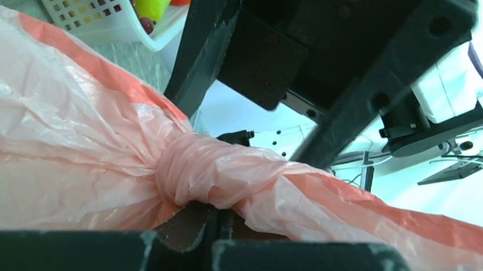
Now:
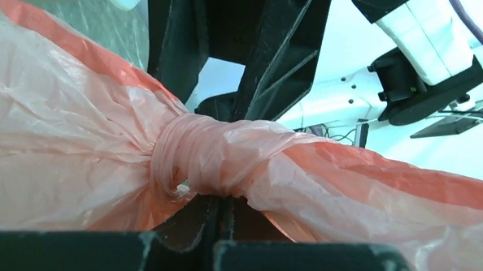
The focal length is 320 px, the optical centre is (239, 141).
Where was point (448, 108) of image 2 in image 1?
[452, 153]
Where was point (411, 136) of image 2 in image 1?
[418, 183]
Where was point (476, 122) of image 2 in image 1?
[479, 166]
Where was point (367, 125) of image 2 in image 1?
[372, 168]
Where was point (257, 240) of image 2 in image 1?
on the gripper
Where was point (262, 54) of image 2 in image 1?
moved
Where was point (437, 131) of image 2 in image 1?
[443, 177]
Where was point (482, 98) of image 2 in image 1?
out of view
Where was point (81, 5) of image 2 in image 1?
[114, 49]
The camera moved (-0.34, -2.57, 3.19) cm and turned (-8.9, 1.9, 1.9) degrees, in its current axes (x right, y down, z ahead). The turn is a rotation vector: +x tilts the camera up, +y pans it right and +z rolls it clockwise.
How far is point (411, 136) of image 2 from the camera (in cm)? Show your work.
Match in image 1: (418, 183)
Lens distortion: small
Without the rotation = (418, 183) rotated by (8.9, -1.9, -1.9) degrees = (404, 127)
Disparity in y = 127 - 136 = -9 px, too small to triangulate
Estimated depth ≈ 95.2 cm
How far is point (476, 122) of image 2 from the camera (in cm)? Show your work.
Match in image 1: (479, 166)
Lens distortion: small
Without the rotation = (479, 166) rotated by (8.9, -1.9, -1.9) degrees = (463, 109)
Disparity in x = 463 - 476 = -13 px
Pixels from centre = 463 - 239 = 224 px
Depth = (focal length * move right - pixels from centre * move ahead) / disparity = (320 * (-0.34) - 224 * 3.19) / (-13) = (-108.8 - 714.56) / (-13) = -823.36 / (-13) = 63.3 cm
